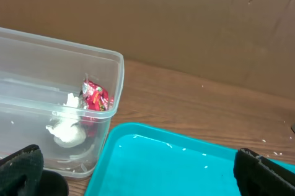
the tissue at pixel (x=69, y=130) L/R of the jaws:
left
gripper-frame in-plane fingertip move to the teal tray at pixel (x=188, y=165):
7.8 cm to the right, 18.0 cm down
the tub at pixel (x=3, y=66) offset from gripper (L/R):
25.9 cm to the left
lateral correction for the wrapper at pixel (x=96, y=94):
7.9 cm to the left
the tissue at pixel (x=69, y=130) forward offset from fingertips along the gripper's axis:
14.0 cm
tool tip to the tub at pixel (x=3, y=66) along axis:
28.6 cm
